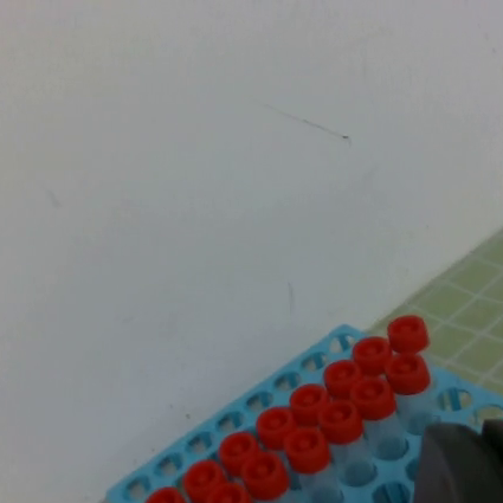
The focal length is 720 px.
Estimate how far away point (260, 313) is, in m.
0.627
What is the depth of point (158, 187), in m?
0.537
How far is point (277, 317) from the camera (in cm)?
63.9
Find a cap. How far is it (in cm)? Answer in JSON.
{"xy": [308, 452], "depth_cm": 46.8}
